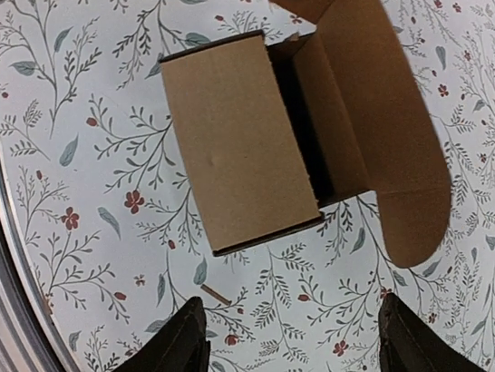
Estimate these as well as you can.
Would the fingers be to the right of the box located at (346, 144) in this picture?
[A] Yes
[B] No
[B]
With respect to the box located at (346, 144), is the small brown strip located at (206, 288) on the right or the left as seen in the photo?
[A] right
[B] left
[B]
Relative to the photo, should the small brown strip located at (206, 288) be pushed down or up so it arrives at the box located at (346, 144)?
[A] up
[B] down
[A]
